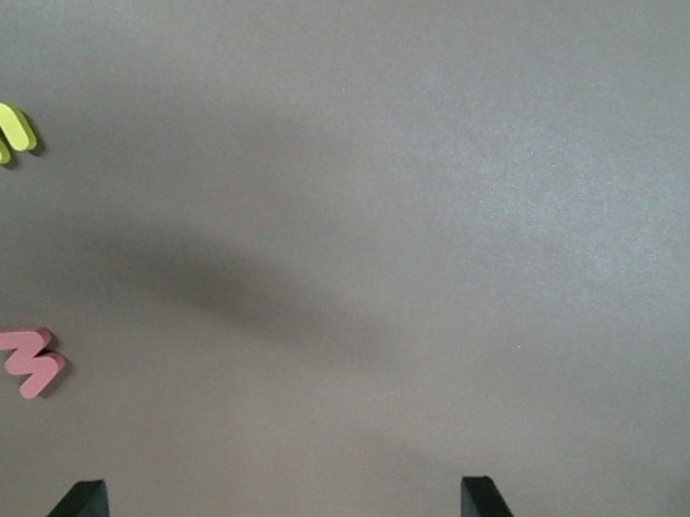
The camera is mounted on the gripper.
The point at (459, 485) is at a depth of 301 millimeters.
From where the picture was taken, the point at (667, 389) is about 294 millimeters away.
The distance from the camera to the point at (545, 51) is 264 millimeters.
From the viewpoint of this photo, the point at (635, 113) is 270 millimeters away.
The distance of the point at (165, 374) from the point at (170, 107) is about 127 millimeters.
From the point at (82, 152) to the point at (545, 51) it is 212 millimeters.
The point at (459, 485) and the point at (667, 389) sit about 112 millimeters from each other.
